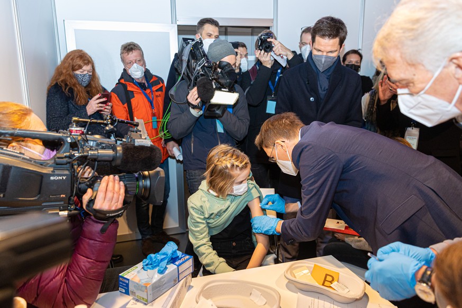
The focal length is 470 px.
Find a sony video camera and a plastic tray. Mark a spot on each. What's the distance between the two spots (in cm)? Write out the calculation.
Sony video camera: pixel (206, 78), depth: about 228.1 cm
Plastic tray: pixel (329, 292), depth: about 146.1 cm
Difference across the image: about 90.6 cm
Depth difference = 228.1 - 146.1 = 82.0 cm
Distance = sqrt(difference across the image^2 + depth difference^2) = sqrt(90.6^2 + 82.0^2) = 122.2 cm
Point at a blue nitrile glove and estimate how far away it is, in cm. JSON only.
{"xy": [393, 275], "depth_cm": 120.3}
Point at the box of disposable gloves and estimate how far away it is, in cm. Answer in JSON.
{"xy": [156, 274], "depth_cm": 144.1}
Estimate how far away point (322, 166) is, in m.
1.545
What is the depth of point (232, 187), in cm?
200.5
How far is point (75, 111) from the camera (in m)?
2.617
